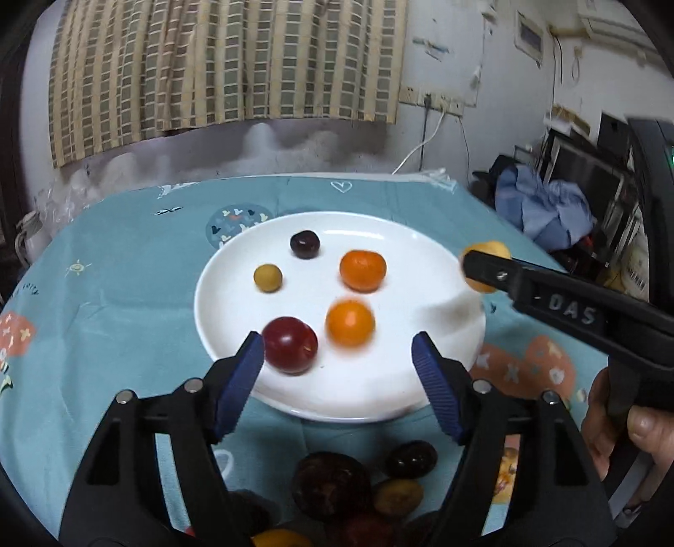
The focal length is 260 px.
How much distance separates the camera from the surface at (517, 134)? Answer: The surface at (517, 134) sits about 100.2 centimeters away.
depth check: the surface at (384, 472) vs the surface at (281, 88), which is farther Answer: The surface at (281, 88) sits farther back.
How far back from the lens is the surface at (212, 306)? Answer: The depth is 19.3 centimeters.
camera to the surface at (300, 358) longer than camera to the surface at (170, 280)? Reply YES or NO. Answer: NO
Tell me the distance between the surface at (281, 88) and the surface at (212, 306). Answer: About 79.1 centimeters apart.
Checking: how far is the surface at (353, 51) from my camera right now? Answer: Looks like 61.0 centimeters.
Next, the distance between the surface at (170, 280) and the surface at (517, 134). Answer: Straight line: 156.4 centimeters.
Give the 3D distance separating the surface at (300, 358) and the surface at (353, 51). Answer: It's about 87.3 centimeters.
